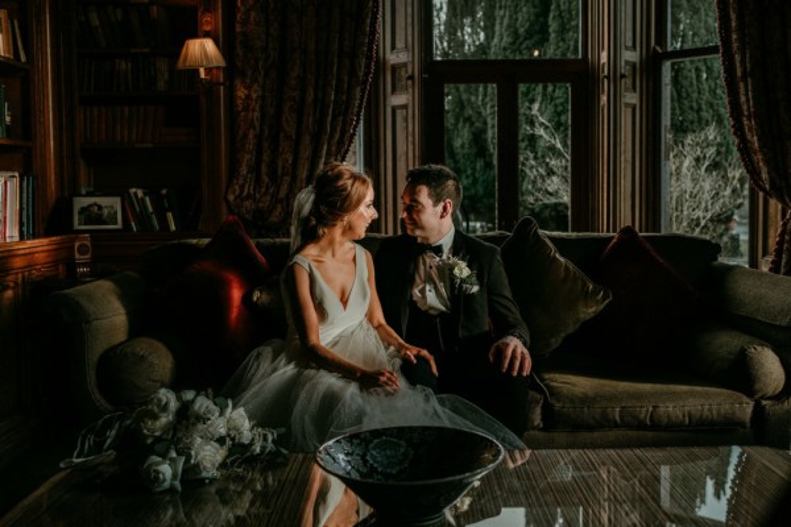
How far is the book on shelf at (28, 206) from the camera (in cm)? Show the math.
Edge pixels: (27, 173), (27, 239)
Actual span ≈ 33.0 cm
Span in the image = 239 - 173 = 66 px
Focal length ≈ 820 px
Distance = focal length · actual span / span in the image = 820 · 33.0 / 66 = 410.0 cm
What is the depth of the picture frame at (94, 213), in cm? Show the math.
Edge pixels: (72, 213), (122, 213)
Actual span ≈ 28.2 cm
Span in the image = 122 - 72 = 50 px
Distance = focal length · actual span / span in the image = 820 · 28.2 / 50 = 462.5 cm
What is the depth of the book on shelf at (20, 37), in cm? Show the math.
Edge pixels: (15, 17), (23, 62)
Actual span ≈ 23.5 cm
Span in the image = √((23 - 15)² + (62 - 17)²) = 46 px
Distance = focal length · actual span / span in the image = 820 · 23.5 / 46 = 418.9 cm
